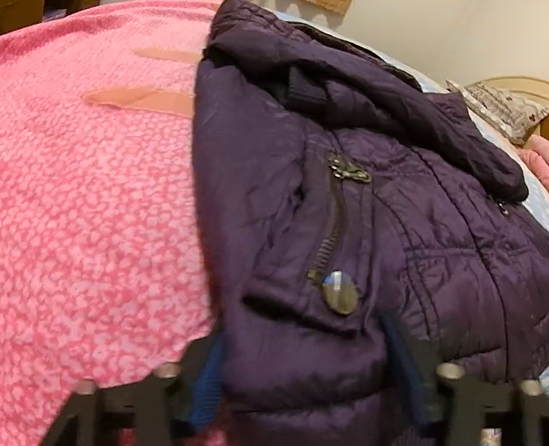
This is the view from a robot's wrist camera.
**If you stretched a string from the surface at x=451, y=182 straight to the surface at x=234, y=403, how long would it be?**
Roughly 22.4 cm.

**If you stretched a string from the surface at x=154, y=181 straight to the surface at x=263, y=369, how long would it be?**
Roughly 9.9 cm.

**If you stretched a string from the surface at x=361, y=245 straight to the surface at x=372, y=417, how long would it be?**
Roughly 6.8 cm.

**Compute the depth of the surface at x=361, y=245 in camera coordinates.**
Roughly 11.8 cm.

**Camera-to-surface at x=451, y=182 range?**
Roughly 20.8 cm.

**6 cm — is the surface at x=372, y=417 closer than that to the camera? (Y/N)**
N.

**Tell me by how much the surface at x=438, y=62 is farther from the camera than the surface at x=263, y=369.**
Roughly 175.8 cm.

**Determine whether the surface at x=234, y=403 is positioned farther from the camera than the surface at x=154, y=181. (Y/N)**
N.

